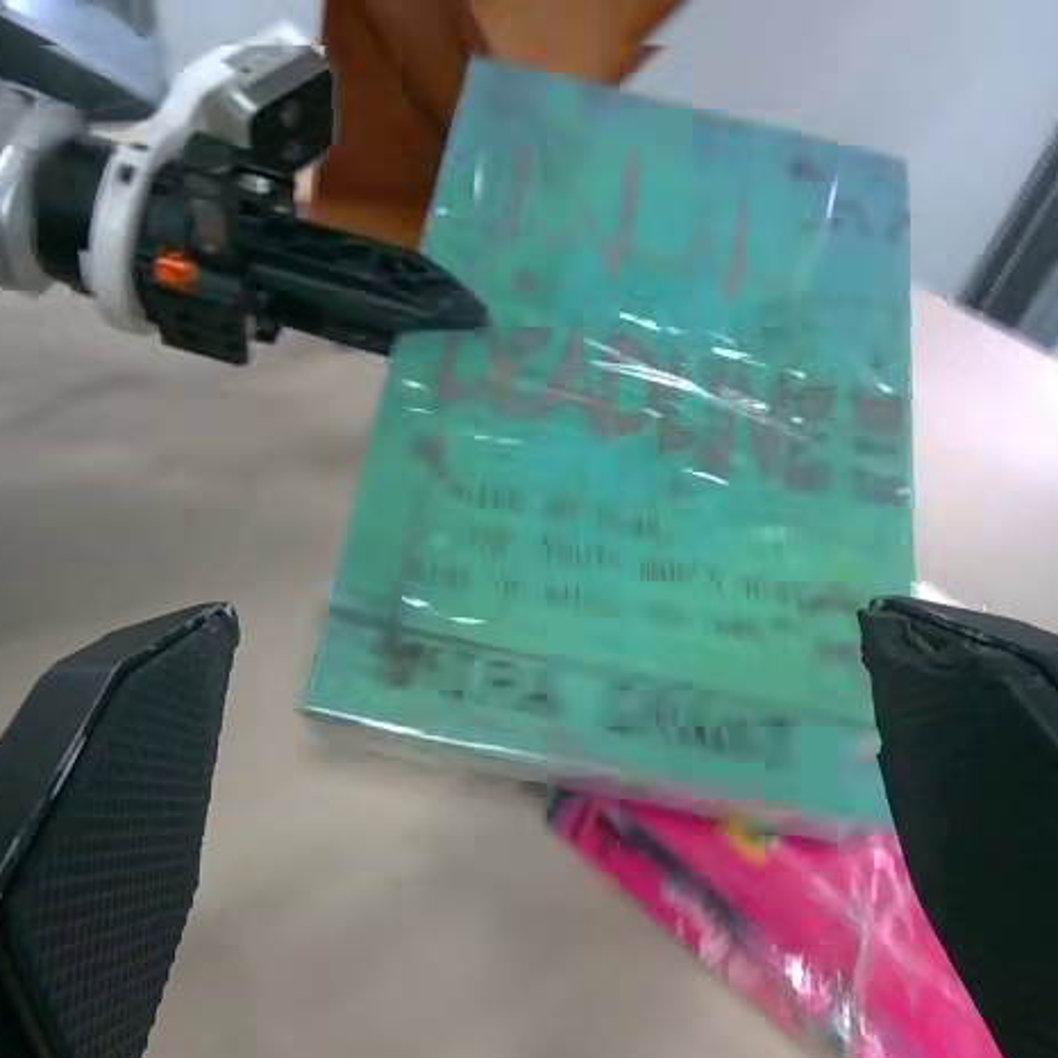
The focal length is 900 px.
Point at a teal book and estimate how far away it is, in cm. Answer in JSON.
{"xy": [634, 509], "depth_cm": 24.3}
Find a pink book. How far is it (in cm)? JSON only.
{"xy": [809, 925], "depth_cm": 24.9}
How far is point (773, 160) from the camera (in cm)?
28.6
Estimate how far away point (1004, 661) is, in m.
0.076
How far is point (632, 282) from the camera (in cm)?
26.9
